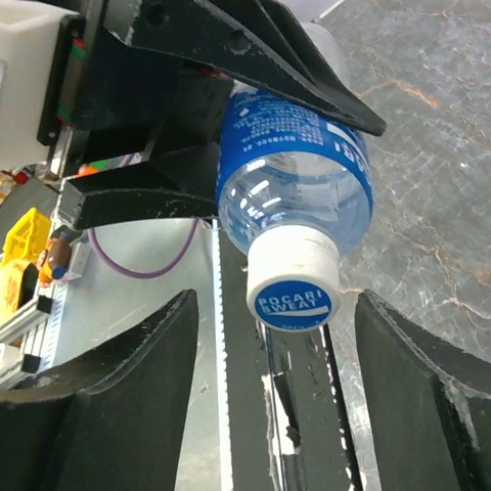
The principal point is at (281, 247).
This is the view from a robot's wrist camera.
Give me the signed offset of the bottle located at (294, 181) from the camera along each of the axes x right, y down, z forward, in m.
=> 0.004, -0.022, 0.152
